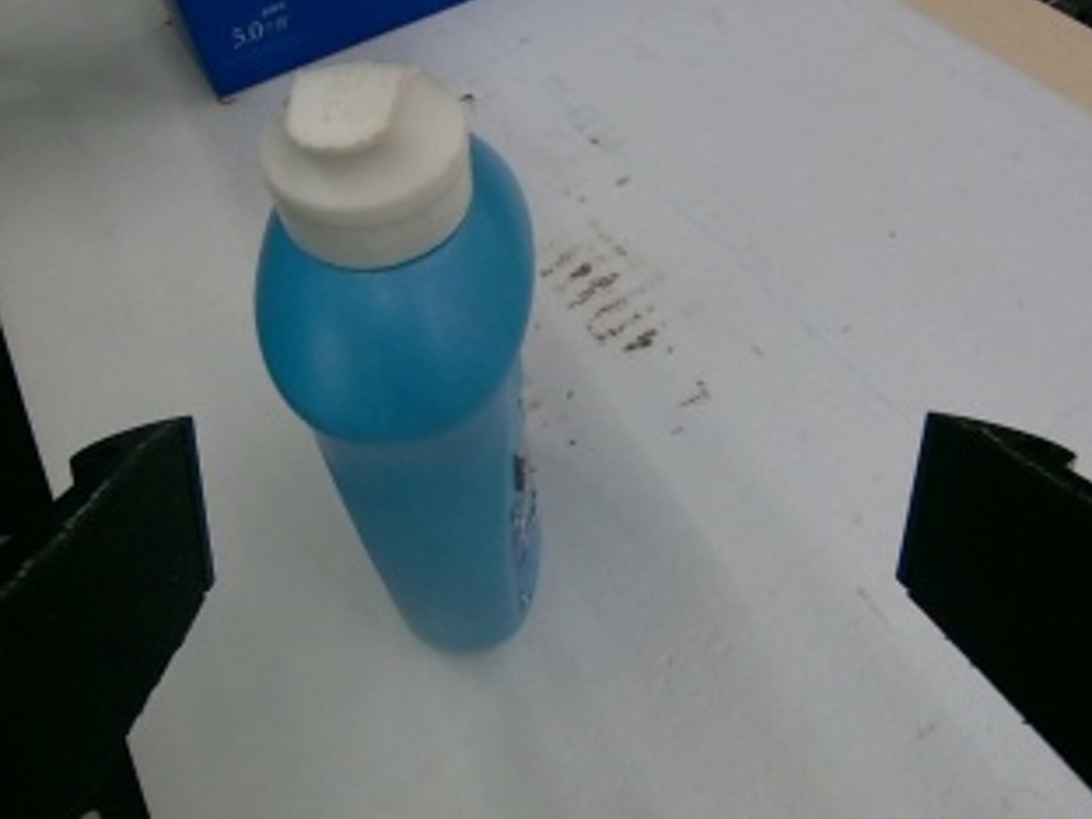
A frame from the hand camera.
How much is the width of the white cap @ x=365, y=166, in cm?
3.0 cm
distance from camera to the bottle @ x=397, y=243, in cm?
11.6 cm
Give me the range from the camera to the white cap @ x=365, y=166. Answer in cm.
10.6 cm
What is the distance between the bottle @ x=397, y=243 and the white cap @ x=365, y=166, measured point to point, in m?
0.014 m
